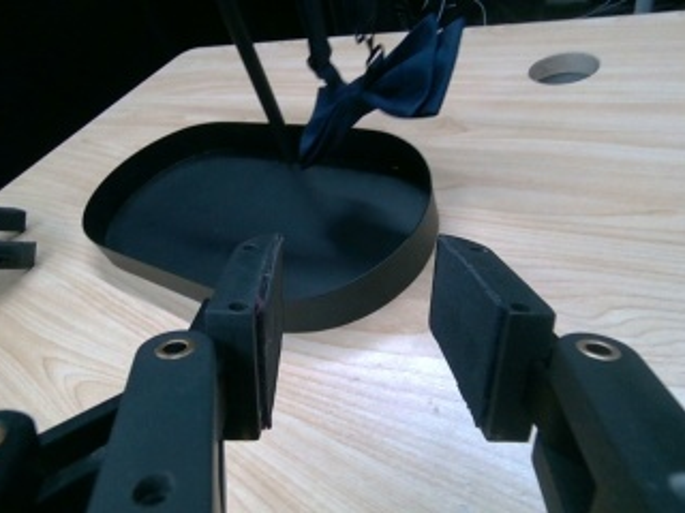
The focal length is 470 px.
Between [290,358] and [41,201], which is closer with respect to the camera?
[290,358]

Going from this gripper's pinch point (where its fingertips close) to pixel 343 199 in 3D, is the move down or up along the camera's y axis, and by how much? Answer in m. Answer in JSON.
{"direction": "up", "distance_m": 0.046}

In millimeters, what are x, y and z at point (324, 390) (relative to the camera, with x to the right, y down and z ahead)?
(-9, 66, 230)

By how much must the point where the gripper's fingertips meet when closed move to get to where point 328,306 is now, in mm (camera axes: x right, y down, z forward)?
(-11, 19, 128)

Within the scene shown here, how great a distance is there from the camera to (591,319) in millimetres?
217

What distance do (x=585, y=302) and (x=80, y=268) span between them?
358mm

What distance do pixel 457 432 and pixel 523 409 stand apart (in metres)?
0.13

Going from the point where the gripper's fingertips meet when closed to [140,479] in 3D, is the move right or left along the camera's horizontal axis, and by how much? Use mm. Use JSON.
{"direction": "left", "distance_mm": 24}

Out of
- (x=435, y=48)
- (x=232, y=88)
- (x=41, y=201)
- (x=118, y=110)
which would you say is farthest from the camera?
(x=118, y=110)

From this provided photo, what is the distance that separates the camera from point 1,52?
0.82 metres

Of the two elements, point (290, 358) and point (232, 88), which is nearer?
point (290, 358)

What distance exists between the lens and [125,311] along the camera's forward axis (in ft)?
1.03

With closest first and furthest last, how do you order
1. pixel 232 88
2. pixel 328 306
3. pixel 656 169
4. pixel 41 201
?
pixel 328 306 → pixel 656 169 → pixel 41 201 → pixel 232 88

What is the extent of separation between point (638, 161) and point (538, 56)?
6.23 inches

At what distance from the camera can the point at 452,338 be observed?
3.73 inches

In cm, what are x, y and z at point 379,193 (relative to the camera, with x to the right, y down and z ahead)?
(2.5, -4.3, 31.9)

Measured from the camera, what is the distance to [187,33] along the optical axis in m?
1.40

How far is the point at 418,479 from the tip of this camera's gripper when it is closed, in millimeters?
118

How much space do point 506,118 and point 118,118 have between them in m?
0.47

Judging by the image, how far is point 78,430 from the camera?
0.06m

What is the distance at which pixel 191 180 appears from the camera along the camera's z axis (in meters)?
0.41

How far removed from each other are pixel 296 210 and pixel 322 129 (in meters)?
0.07

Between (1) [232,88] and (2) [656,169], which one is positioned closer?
(2) [656,169]

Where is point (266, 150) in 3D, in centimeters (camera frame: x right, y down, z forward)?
(-6.6, -9.2, 39.9)

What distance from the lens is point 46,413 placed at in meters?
0.27

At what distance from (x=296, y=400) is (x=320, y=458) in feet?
0.11

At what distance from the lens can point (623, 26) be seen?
0.39 m
